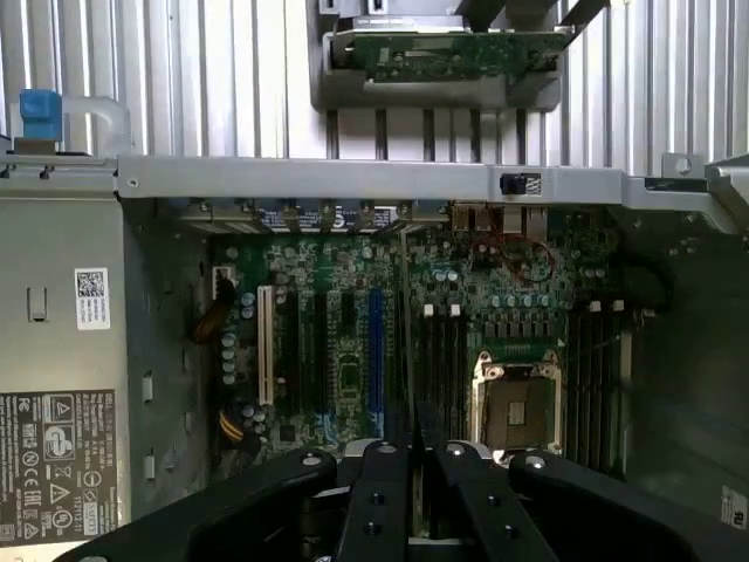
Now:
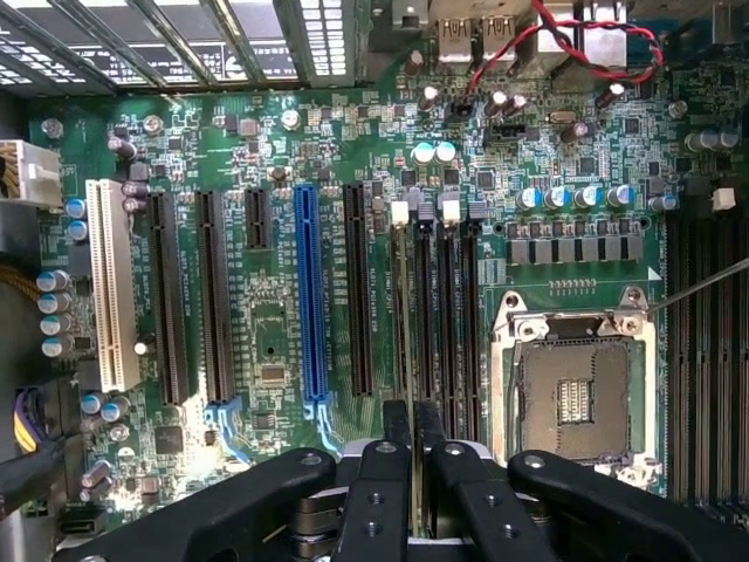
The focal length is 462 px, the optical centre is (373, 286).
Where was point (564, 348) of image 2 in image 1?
[512, 383]
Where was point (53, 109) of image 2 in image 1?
[233, 241]
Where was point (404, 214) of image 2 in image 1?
[430, 311]
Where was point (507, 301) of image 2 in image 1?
[481, 356]
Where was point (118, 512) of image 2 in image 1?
hidden
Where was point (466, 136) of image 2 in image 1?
[462, 264]
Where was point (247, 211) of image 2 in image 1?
[342, 304]
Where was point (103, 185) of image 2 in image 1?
[267, 290]
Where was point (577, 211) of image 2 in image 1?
[521, 307]
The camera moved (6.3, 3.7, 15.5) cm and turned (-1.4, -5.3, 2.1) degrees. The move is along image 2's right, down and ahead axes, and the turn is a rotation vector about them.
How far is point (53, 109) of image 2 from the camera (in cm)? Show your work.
In image 1: (233, 241)
Lens distortion: small
With the camera's turn undone = (233, 241) rotated by (1.4, 5.3, -2.1) degrees = (277, 235)
Shift in x = 277 - 53 = 224 px
Pixels from centre = 277 - 373 = -96 px
Depth = (focal length · move right - pixels from centre · move ahead) / shift = (462 · 6.3 - (-96) · 15.5) / 224 = (2910.6 - (-1488)) / 224 = 4398.6 / 224 = 19.6 cm
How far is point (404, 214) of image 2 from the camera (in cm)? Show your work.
In image 1: (430, 311)
Lens distortion: small
With the camera's turn undone = (430, 311) rotated by (1.4, 5.3, -2.1) degrees = (475, 297)
Shift in y = 297 - 214 = 83 px
Pixels from centre = 297 - 286 = 11 px
Depth = (focal length · move down - pixels from centre · move ahead) / shift = (462 · 3.7 - 11 · 15.5) / 83 = (1709.4 - 170.5) / 83 = 1538.9 / 83 = 18.5 cm
